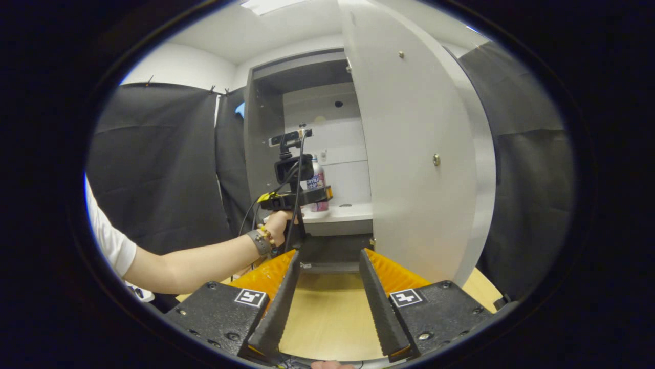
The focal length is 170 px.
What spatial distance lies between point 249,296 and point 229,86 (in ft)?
5.756

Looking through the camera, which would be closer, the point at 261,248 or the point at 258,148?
the point at 261,248

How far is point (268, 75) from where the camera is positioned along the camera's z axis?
0.431 m

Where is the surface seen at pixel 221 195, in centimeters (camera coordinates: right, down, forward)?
(-79.7, 6.0, 103.6)

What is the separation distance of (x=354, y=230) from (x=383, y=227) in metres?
0.413

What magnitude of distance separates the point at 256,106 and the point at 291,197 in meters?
0.418

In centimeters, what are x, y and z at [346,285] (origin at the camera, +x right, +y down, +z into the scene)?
(6.6, 41.5, 51.8)

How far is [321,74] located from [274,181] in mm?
515

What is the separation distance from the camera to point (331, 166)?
0.696m

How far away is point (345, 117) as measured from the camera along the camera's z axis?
65.8cm

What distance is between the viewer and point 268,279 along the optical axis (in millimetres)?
92

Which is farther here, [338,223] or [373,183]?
[338,223]

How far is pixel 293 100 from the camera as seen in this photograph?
2.225 ft

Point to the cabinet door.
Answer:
(410, 154)

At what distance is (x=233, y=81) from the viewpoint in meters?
1.042

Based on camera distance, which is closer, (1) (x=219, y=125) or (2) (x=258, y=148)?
(2) (x=258, y=148)

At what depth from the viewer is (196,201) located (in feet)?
2.655

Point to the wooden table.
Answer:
(328, 318)

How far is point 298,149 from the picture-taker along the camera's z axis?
2.307 ft
